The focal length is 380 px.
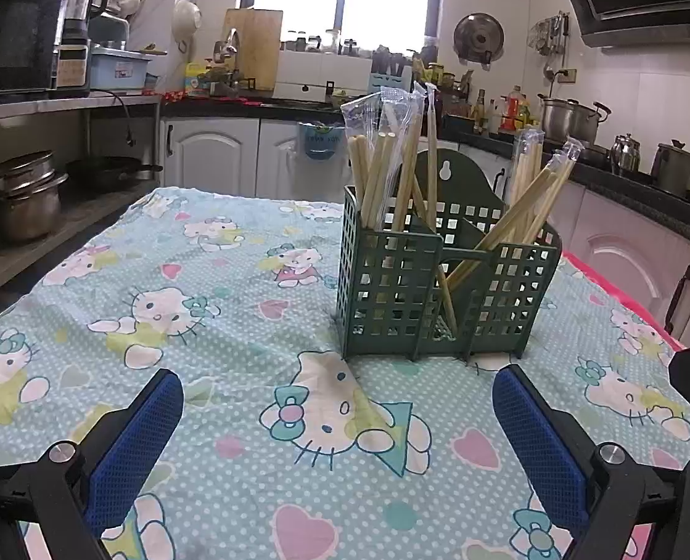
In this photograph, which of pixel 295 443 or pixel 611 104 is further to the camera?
pixel 611 104

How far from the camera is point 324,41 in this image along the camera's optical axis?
1.765 m

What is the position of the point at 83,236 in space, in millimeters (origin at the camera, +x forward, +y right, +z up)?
(968, -805, 130)

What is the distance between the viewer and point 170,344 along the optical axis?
274 mm

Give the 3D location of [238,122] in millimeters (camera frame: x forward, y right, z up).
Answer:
(1359, -413, 618)

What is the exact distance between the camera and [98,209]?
38.82 inches

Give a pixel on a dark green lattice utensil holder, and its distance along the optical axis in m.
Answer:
(447, 298), 0.296 m

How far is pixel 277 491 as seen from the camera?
0.175 m

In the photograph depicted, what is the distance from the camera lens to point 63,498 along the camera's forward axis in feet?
0.154

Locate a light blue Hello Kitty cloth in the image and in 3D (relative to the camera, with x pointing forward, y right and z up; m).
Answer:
(185,310), at (0.320, -0.143, -0.028)

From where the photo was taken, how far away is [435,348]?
30.8 cm

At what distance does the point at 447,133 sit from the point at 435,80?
51.6cm

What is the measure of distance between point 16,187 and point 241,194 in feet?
3.113

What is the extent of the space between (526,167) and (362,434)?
0.272 metres

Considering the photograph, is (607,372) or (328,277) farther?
(328,277)

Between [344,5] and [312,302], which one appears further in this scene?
[344,5]

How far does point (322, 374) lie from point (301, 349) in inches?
1.34

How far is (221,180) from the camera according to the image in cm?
145.4

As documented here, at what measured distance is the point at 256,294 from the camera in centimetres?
36.4
